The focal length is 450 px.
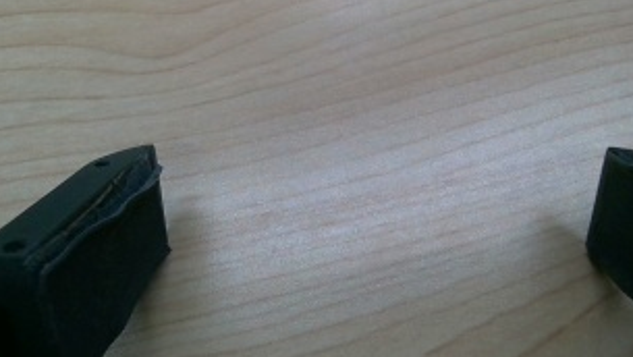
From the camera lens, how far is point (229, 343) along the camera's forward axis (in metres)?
0.09

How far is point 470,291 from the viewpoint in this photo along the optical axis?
93 mm

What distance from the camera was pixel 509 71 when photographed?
112 mm

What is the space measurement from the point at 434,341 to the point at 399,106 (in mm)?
54

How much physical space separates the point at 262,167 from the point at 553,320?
69 millimetres

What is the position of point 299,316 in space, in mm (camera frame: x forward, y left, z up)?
(92, 3, -28)

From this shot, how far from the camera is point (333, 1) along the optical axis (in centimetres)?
12.2

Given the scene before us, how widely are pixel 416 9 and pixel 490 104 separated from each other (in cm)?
3.4

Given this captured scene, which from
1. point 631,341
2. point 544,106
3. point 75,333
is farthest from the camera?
point 544,106

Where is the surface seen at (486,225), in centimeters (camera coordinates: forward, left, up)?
(9.8, -3.7, -1.0)

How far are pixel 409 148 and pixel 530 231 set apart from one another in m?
0.03

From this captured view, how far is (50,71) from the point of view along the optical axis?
0.12 meters

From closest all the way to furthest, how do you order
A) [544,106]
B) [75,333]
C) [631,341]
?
[75,333] → [631,341] → [544,106]

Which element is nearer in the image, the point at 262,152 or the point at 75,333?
the point at 75,333

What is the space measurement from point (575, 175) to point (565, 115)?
1.6cm

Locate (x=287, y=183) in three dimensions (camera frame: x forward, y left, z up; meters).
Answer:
(0.103, 0.006, -0.001)

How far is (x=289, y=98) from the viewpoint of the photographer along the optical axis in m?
0.11

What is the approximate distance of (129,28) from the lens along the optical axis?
12.0cm

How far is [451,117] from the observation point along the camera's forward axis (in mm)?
108

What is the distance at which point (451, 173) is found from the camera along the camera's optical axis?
10.3cm

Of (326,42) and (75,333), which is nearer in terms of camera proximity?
(75,333)

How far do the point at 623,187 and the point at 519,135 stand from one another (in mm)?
35

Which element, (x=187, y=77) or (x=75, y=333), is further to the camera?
(x=187, y=77)
